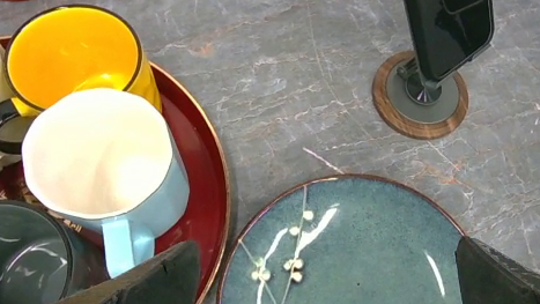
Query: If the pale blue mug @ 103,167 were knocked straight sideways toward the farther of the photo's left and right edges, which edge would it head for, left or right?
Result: right
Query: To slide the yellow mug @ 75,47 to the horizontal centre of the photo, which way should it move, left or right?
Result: right
